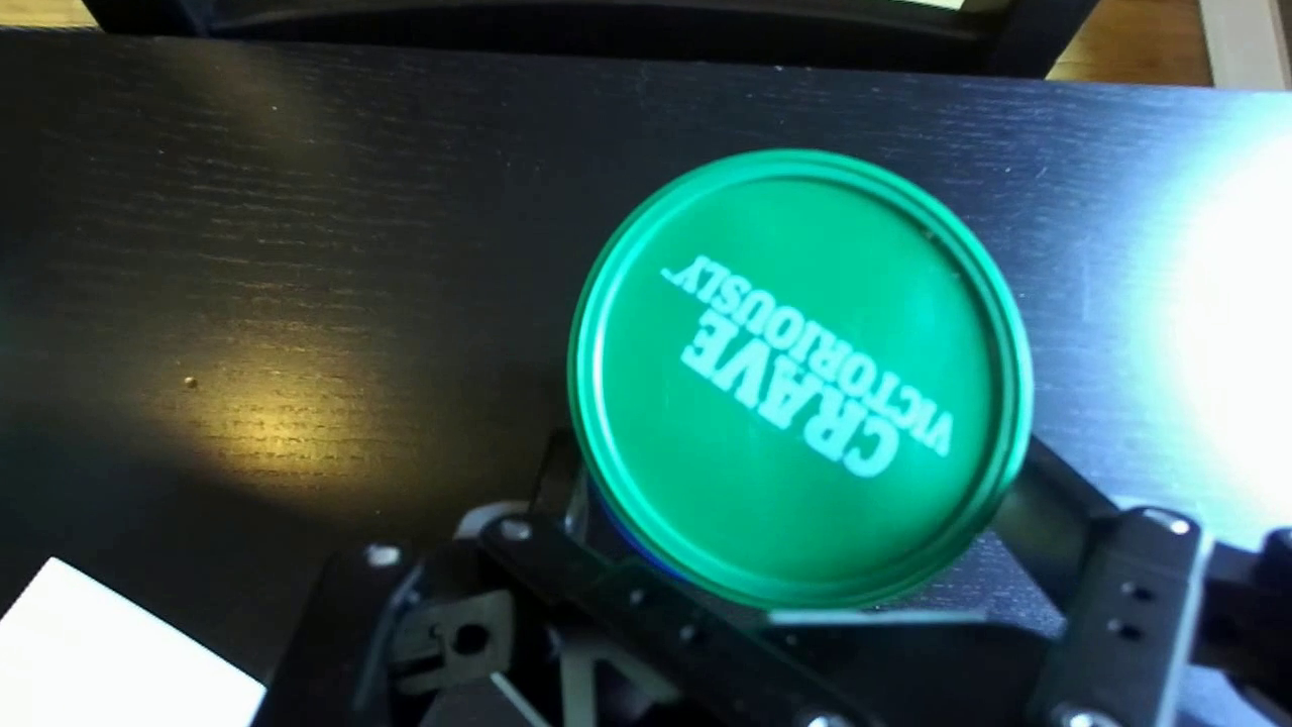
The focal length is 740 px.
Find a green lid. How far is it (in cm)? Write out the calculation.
Position in the image: (800, 361)
Edge pixels: (570, 379), (1031, 379)
Apparent span = 1031 - 570 = 461 px
True span ≈ 8.8 cm
Distance = focal length · true span / apparent span = 740 · 8.8 / 461 = 14.1 cm
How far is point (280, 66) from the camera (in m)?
0.284
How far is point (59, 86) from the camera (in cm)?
27.5
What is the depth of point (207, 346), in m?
0.258
